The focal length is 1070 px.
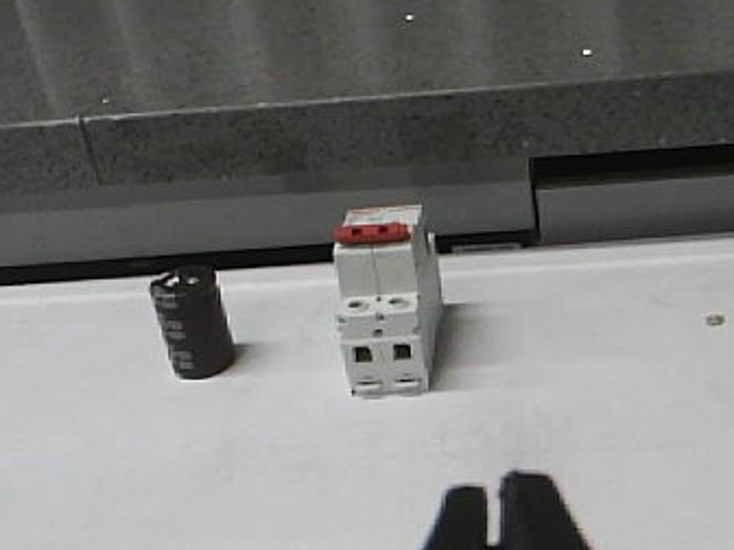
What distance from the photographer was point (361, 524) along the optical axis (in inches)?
16.05

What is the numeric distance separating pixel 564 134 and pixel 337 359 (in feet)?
0.528

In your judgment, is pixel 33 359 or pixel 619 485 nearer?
pixel 619 485

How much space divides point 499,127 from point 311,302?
0.134 meters

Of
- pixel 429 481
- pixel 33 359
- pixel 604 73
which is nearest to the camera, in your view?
pixel 429 481

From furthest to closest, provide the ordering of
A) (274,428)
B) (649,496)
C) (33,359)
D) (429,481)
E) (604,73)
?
(33,359) > (604,73) > (274,428) > (429,481) > (649,496)

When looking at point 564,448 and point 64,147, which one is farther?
point 64,147

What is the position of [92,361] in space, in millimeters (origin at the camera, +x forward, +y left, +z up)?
(555, 134, -43)

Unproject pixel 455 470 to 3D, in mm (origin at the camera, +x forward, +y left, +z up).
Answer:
(427, -35, -78)

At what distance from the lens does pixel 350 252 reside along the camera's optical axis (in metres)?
0.467

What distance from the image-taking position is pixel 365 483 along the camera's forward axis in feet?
1.411

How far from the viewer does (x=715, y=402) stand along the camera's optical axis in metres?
0.436

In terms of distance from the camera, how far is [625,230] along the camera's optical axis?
22.91 inches

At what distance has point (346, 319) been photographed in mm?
465

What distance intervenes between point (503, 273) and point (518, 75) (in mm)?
104

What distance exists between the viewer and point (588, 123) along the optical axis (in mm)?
534

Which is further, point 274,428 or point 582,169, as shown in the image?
point 582,169

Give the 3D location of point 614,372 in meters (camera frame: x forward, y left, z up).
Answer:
(0.468, -0.110, -0.043)

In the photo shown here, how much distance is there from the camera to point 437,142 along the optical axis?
1.815 feet

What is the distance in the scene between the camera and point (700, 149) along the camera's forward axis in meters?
0.568

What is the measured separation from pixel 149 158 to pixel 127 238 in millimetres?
64

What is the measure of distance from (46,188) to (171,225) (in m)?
0.066
